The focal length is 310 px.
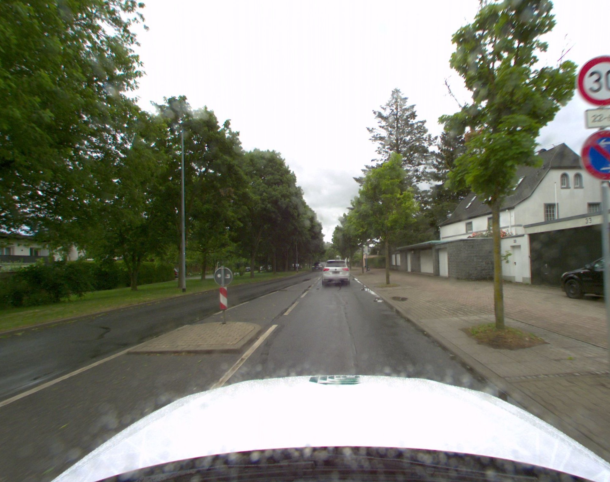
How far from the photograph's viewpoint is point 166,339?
6.00 meters

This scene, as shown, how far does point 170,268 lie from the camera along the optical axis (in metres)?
44.0

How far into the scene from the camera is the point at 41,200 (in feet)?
42.5

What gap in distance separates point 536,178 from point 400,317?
25.4 meters

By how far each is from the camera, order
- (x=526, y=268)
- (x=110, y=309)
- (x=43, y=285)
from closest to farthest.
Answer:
(x=110, y=309) < (x=526, y=268) < (x=43, y=285)

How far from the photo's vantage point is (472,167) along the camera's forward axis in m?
5.81

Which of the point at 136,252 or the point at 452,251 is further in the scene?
the point at 136,252

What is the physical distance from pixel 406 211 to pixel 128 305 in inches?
523

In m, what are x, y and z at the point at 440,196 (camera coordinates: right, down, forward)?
(20.54, -6.58, 45.43)

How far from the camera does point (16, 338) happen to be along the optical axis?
691cm

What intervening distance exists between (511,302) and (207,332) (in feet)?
27.2

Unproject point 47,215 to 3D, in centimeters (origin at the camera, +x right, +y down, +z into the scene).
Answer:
(-1214, -112, 1594)

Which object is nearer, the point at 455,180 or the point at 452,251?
the point at 455,180

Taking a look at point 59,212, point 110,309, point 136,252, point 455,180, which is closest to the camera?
point 455,180

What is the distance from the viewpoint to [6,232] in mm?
16408

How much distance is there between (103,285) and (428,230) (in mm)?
37414

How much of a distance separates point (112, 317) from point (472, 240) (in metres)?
17.4

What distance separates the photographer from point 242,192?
2056 cm

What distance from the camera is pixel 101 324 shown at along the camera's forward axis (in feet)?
27.1

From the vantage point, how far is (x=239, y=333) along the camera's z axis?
6.24 metres

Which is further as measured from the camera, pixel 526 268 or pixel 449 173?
pixel 526 268

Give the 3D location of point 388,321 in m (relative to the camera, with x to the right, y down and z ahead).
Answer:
(2.08, 1.96, 7.37)

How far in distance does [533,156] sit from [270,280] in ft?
71.8
